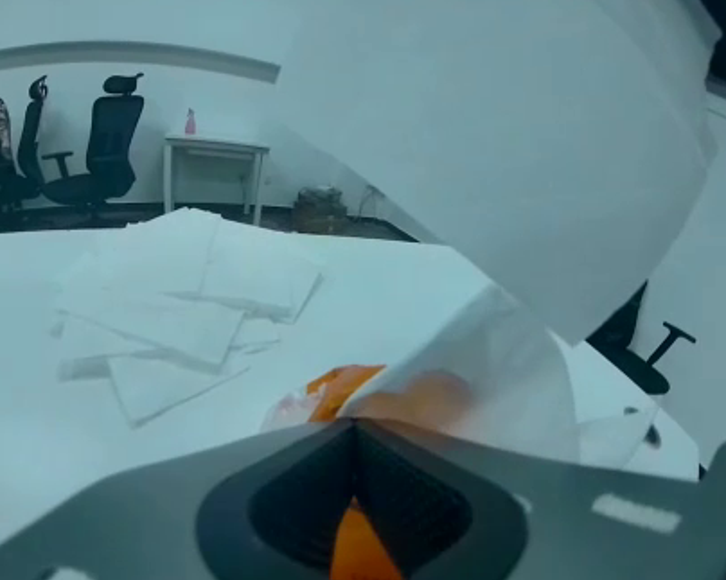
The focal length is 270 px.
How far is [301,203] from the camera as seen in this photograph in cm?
228.6

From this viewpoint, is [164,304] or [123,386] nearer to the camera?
[123,386]

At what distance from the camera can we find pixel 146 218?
1.694 m

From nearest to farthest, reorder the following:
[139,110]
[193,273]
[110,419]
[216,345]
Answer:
[110,419] → [216,345] → [193,273] → [139,110]

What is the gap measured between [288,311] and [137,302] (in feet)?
0.398

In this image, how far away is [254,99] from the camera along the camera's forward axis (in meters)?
1.781

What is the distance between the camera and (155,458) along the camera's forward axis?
0.341ft

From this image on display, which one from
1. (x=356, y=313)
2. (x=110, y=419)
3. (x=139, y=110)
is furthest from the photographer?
(x=139, y=110)

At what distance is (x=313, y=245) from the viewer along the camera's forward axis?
0.389 metres

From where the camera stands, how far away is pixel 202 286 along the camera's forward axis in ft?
0.653

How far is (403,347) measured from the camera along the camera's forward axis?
9.69 inches

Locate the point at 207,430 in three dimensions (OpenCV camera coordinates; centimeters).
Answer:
(-8.8, 8.0, 13.0)

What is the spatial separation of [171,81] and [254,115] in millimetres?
692

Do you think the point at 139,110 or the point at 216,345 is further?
the point at 139,110

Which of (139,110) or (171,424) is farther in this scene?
(139,110)

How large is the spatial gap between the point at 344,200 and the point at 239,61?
1.572m

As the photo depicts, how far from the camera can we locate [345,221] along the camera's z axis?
263.3 centimetres

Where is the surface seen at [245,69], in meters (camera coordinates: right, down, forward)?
(-0.869, -1.696, 1.608)

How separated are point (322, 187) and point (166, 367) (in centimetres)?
248.8

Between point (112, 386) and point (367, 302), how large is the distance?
9.31 inches

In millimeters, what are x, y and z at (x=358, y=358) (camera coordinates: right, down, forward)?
(-4, 56, 218)

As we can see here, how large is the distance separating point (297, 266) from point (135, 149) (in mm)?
2312

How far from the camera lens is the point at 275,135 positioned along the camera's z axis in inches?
79.86
